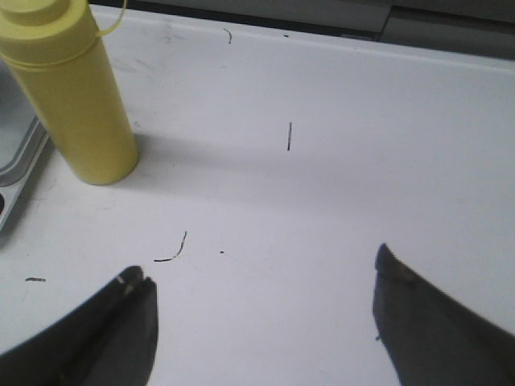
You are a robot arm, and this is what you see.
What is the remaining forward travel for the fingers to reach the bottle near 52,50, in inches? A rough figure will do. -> Around 6 inches forward.
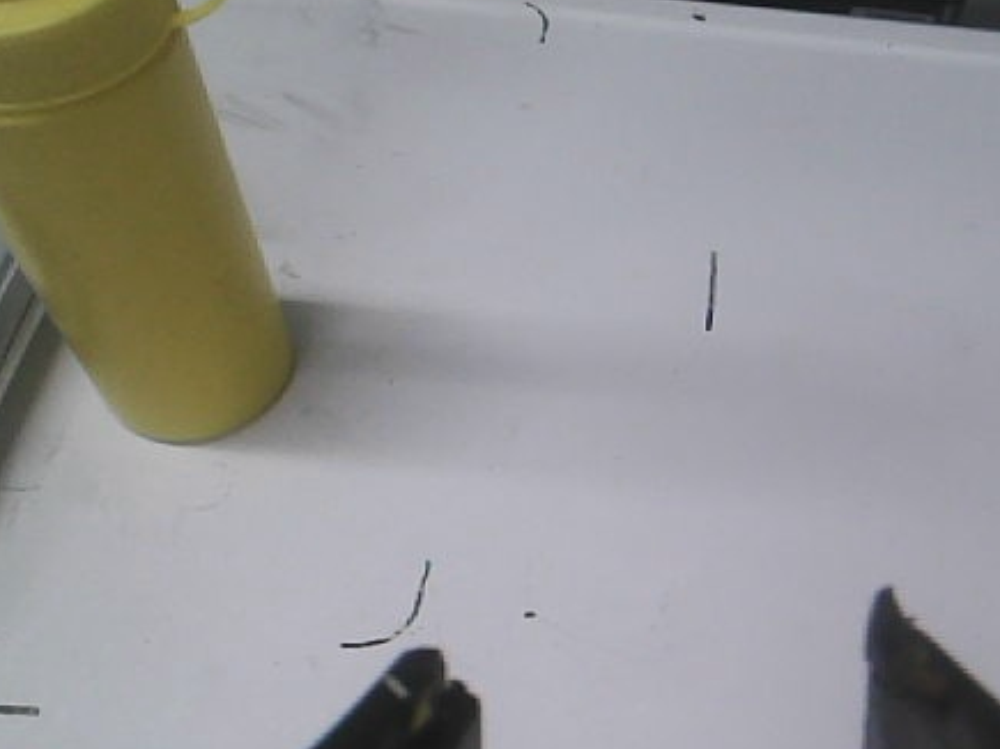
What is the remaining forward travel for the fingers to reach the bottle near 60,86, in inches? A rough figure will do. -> Around 6 inches forward.
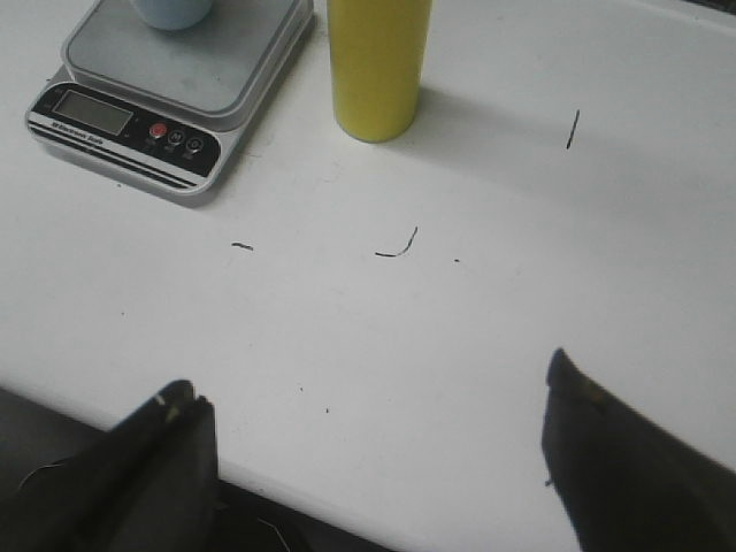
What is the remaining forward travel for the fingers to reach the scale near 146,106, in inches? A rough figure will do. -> Around 13 inches forward.
